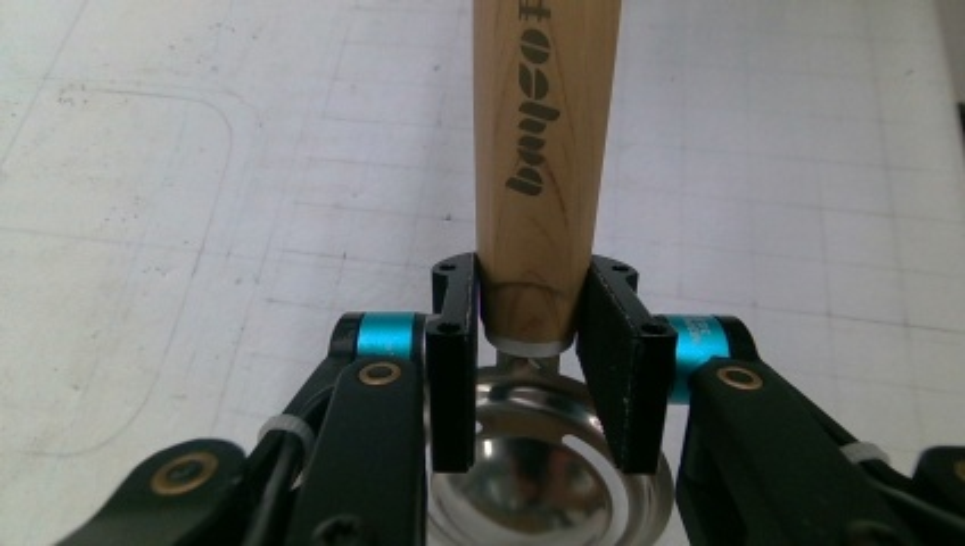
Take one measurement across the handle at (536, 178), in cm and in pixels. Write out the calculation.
True size ≈ 2.0 cm
Edge pixels: (479, 178), (599, 178)
Size in the image = 599 - 479 = 120 px
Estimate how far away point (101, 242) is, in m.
0.19
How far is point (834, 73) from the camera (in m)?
0.19
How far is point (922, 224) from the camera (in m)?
0.17
